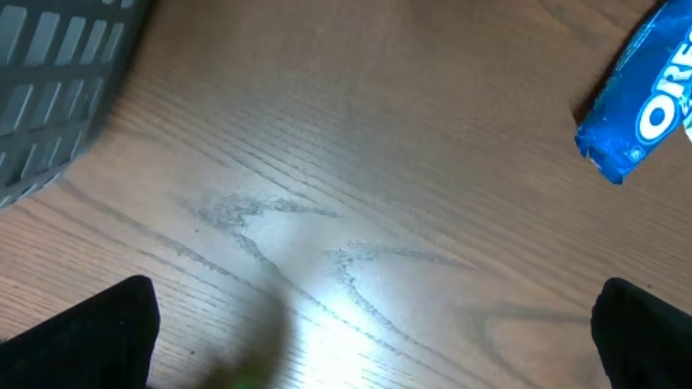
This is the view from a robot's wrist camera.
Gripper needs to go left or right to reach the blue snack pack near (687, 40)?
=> right
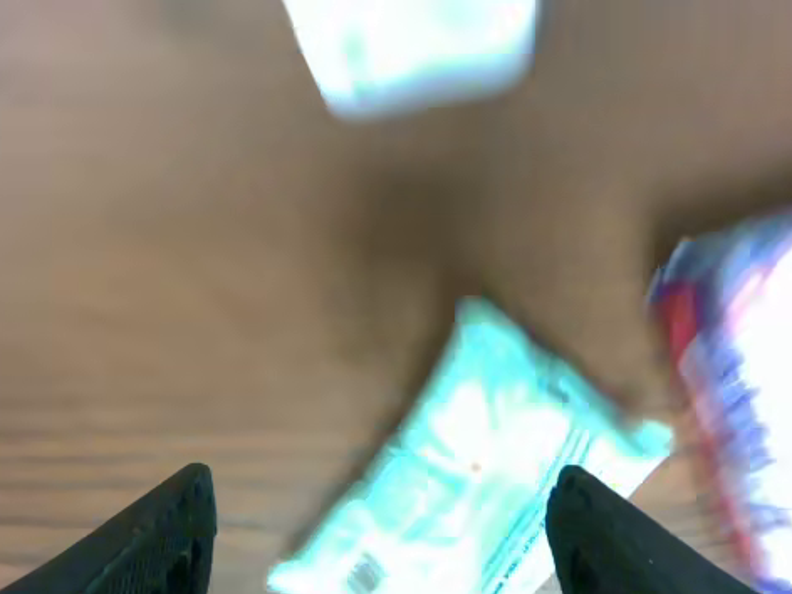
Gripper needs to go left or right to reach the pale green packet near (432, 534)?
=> right
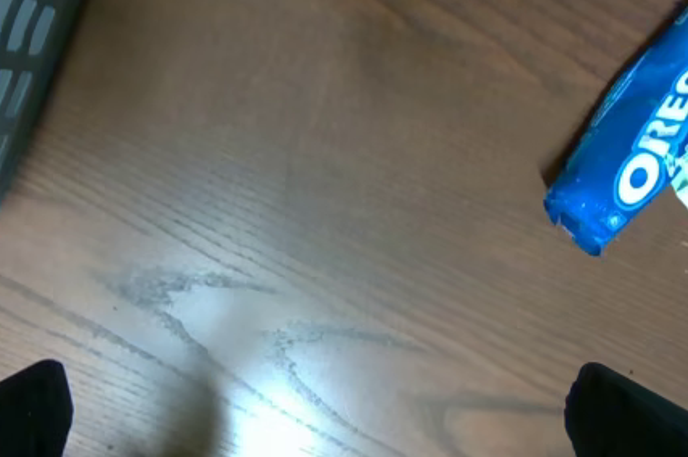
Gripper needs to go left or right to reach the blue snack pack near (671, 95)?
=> right
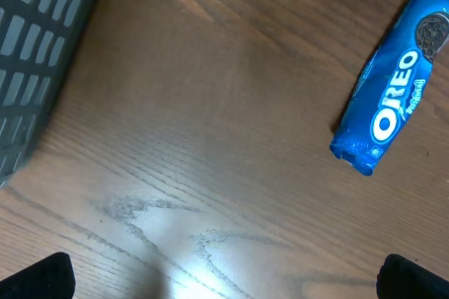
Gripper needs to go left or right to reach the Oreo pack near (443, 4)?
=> right
